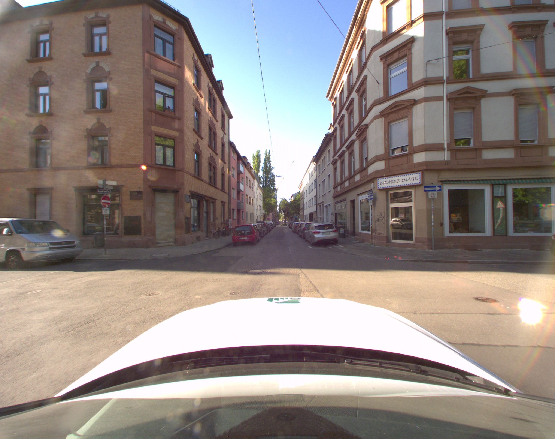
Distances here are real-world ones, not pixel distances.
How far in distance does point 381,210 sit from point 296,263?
7.12 meters

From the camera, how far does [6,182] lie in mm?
12797

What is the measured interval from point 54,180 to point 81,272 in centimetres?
987

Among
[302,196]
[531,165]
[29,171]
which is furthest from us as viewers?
[302,196]

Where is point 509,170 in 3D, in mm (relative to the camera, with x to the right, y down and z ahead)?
(11036, -2293, 10057)

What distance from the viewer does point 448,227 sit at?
37.2 feet

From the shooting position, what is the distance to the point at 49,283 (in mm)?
5615

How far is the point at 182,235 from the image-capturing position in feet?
43.2

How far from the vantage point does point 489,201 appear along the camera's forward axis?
1011 centimetres

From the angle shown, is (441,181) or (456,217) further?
(456,217)

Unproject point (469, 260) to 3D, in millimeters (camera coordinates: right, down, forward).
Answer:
(7088, 1562, 7809)

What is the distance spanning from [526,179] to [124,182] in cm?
2096

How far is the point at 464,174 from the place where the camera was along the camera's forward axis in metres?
10.2

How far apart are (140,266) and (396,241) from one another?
1231cm

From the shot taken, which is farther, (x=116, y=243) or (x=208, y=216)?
(x=208, y=216)

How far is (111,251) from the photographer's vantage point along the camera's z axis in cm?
1127

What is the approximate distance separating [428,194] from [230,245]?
40.0ft

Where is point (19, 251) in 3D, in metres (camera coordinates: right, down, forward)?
(-9.91, 1.23, 7.85)

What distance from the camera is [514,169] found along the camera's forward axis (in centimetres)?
1003

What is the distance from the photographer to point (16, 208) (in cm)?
1271

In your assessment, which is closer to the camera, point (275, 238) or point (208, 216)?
point (208, 216)

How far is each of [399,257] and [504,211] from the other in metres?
6.20

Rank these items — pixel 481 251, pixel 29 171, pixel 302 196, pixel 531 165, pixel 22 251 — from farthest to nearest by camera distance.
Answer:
pixel 302 196 → pixel 29 171 → pixel 531 165 → pixel 481 251 → pixel 22 251
